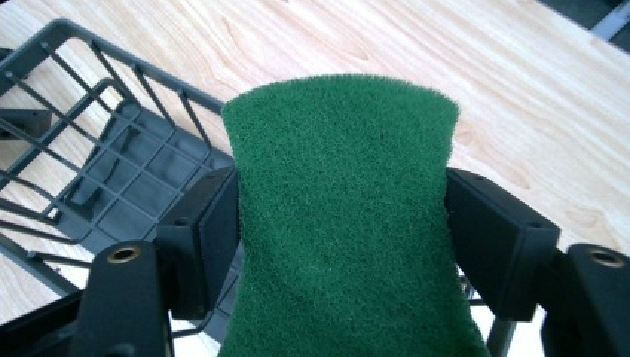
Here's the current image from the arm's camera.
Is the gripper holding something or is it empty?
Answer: The gripper is holding something between its fingers.
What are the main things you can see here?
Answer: Green scouring pad, dark wire basket, gripper fingers, wooden surface
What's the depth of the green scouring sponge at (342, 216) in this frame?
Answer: Depth: 3 inches.
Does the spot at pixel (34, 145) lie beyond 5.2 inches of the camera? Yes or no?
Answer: Yes.
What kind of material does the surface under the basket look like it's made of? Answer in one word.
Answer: Wood
